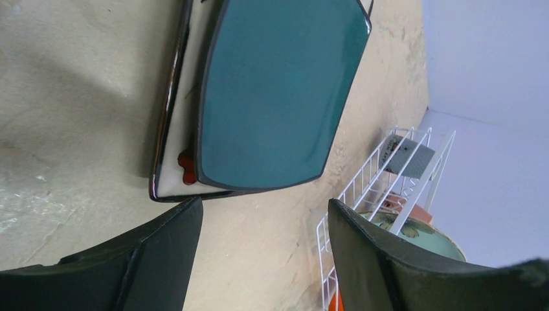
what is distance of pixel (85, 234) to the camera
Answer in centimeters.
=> About 16.6 centimeters.
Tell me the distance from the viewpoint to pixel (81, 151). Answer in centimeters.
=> Its depth is about 14.9 centimeters.
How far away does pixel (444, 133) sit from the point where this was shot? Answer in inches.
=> That's 32.2 inches.
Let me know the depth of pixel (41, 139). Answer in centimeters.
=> Its depth is about 13.4 centimeters.
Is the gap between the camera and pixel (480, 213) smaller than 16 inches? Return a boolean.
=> false
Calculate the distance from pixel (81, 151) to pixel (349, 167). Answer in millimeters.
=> Estimated: 392 millimeters.
